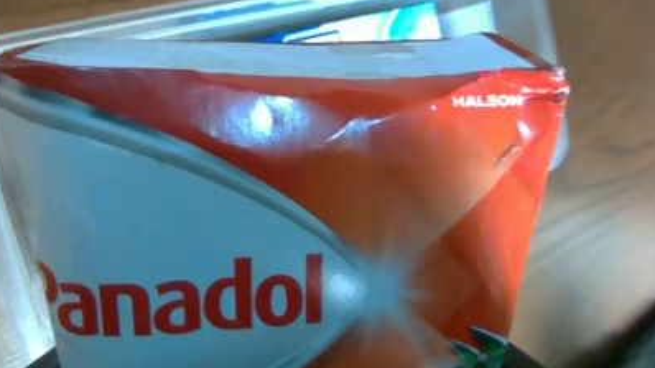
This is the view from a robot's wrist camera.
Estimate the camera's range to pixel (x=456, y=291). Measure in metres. 0.067 metres
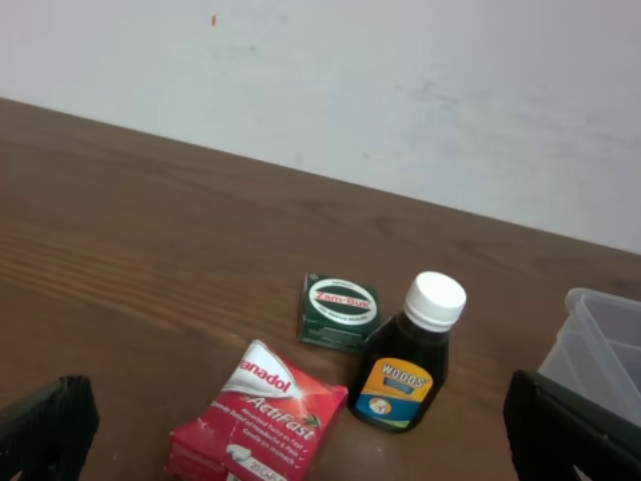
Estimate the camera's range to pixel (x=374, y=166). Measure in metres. 0.609 metres
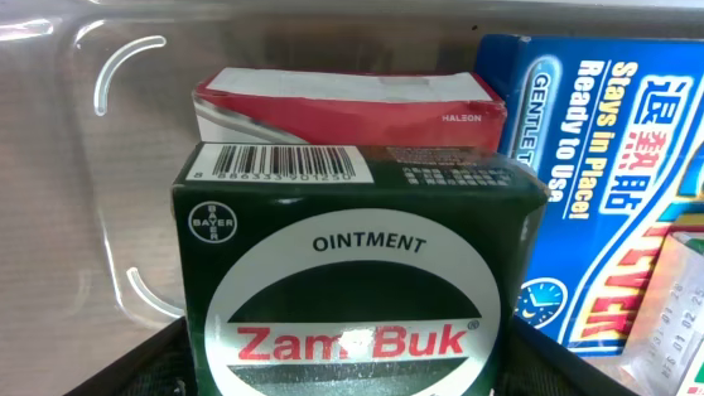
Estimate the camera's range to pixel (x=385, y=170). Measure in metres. 0.072 metres
